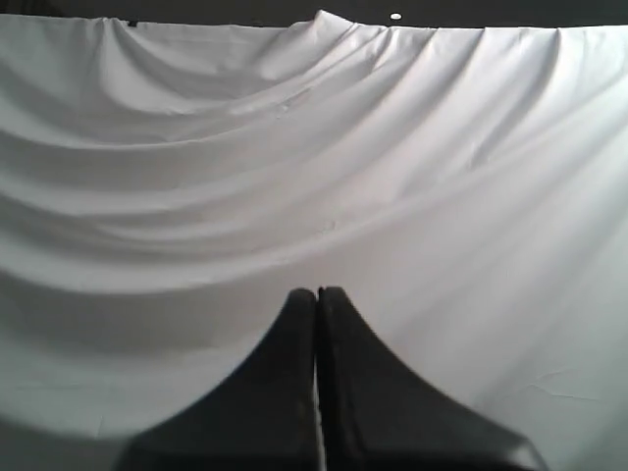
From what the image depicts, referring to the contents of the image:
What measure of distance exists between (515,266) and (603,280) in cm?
15.4

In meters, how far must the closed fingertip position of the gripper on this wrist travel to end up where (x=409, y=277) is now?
0.790

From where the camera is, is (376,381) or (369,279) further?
(369,279)

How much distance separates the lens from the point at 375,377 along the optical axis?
7.7cm

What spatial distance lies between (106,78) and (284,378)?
0.653m

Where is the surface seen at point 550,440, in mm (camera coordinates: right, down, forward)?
(426, 405, 872)

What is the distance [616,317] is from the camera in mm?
869

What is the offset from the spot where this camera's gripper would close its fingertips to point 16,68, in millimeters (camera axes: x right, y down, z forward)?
(-374, -215, 494)

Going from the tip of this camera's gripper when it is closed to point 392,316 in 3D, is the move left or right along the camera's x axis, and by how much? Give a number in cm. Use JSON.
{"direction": "right", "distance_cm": 14.5}

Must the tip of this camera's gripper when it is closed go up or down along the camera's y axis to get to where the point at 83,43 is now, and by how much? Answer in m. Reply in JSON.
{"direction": "up", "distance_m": 0.251}

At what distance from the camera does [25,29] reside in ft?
2.010

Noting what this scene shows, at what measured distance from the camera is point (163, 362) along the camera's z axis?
87.0 cm

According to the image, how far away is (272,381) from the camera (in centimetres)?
7.5

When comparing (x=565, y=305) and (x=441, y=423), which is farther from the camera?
(x=565, y=305)

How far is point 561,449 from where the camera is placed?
0.868m

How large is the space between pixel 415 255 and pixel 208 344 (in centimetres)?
40.4

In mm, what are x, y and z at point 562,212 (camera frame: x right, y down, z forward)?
(449, -2, 874)

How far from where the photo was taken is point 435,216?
85.9cm

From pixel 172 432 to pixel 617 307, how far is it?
99.5 centimetres

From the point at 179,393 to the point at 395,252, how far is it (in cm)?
47.1

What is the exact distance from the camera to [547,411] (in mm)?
877

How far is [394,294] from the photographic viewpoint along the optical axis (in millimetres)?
891

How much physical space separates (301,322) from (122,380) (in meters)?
0.888

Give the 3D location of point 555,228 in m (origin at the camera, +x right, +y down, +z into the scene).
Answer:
(0.439, 0.026, 0.879)
